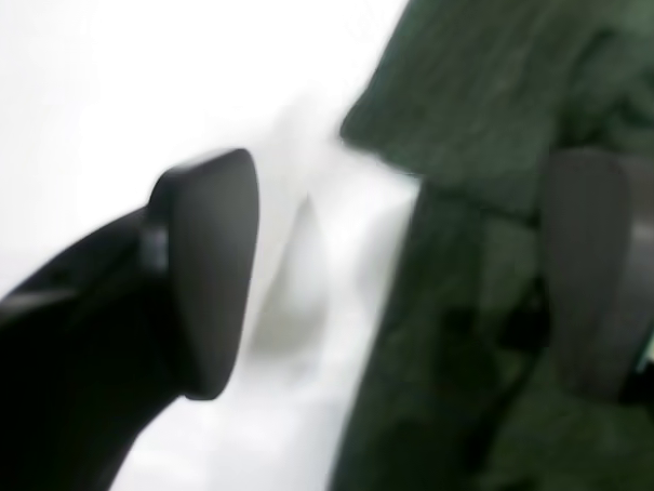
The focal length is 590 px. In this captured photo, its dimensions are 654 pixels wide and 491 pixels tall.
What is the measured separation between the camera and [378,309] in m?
0.148

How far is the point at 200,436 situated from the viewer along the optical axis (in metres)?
0.158

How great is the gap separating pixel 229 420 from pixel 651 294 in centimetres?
11.4

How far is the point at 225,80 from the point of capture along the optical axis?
0.143m

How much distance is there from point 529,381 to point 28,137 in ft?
0.428

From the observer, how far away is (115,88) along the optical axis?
0.145 meters

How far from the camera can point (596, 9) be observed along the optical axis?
12.6 cm

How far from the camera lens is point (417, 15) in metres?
0.134

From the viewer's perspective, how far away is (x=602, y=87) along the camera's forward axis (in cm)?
12.7

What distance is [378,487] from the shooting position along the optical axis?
14.4 cm

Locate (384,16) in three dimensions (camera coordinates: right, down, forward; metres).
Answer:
(0.014, -0.054, 0.138)

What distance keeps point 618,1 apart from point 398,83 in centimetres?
5.5

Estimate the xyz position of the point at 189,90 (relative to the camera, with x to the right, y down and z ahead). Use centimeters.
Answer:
(-3.1, -3.7, 14.4)

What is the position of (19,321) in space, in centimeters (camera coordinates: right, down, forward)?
(-3.2, 0.8, 7.0)

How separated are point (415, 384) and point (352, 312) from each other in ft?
0.078

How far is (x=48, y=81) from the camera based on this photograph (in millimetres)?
147

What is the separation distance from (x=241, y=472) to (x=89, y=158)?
0.086 metres
